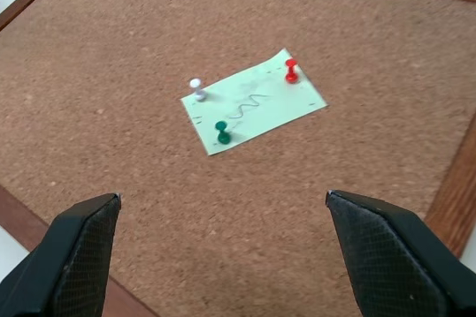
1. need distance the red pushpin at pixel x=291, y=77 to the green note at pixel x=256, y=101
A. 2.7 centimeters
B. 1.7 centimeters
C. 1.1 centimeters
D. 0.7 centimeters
A.
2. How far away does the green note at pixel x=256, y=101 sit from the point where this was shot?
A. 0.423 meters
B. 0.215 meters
B.
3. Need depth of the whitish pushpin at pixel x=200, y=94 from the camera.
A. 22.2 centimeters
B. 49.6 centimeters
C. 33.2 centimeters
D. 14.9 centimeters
A.
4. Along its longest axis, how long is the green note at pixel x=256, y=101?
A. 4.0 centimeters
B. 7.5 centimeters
B.
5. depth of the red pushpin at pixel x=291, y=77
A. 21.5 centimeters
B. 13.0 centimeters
A.
